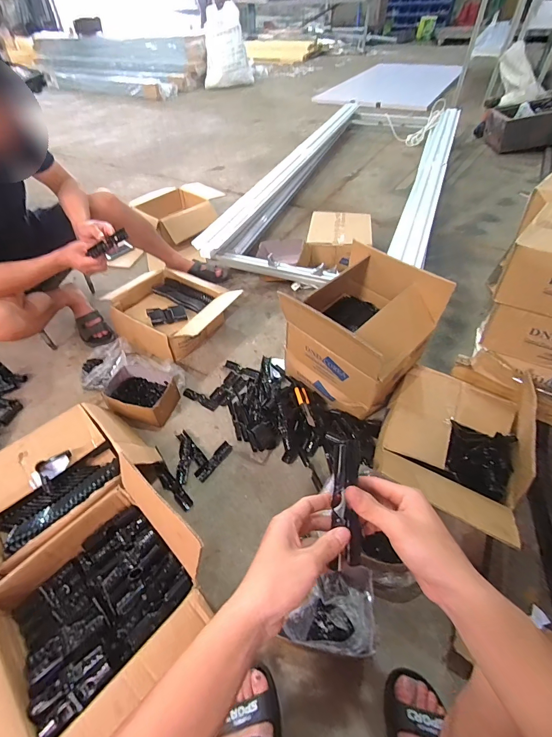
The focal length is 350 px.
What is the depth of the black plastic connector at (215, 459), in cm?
98.9
